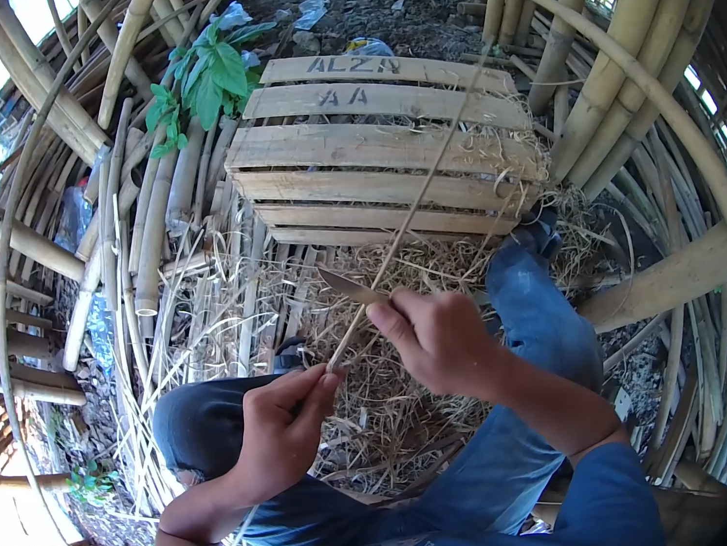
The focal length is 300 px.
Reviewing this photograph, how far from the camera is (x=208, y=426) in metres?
0.278

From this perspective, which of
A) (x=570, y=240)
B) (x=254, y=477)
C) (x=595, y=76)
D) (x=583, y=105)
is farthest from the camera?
(x=570, y=240)

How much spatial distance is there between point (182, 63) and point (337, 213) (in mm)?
922

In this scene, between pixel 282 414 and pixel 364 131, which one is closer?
pixel 282 414

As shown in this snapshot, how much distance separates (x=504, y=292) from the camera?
1.784 ft

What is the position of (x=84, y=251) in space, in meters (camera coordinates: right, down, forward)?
(-1.007, -0.060, 0.723)

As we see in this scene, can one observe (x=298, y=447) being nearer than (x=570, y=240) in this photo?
Yes

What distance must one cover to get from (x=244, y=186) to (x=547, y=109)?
1.299m

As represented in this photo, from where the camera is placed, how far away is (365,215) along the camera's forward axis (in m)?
0.642

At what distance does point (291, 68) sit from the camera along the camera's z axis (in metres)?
0.548

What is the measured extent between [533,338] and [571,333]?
0.183 ft

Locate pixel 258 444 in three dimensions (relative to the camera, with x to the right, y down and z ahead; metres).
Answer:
(-0.078, 0.132, 0.191)

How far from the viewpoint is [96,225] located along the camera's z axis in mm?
748

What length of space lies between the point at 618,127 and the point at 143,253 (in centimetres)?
139.9

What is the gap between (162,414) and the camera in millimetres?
263

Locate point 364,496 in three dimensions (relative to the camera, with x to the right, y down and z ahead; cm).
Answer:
(0.8, 47.9, 50.8)

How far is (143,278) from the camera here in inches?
26.69

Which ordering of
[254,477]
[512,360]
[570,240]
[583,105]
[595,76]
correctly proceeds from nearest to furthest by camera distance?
[254,477]
[512,360]
[595,76]
[583,105]
[570,240]

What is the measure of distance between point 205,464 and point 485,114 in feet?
2.348

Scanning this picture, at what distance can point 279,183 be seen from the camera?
52.1 centimetres

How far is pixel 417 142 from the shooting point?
1.573ft

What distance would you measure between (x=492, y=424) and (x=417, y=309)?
0.858 ft
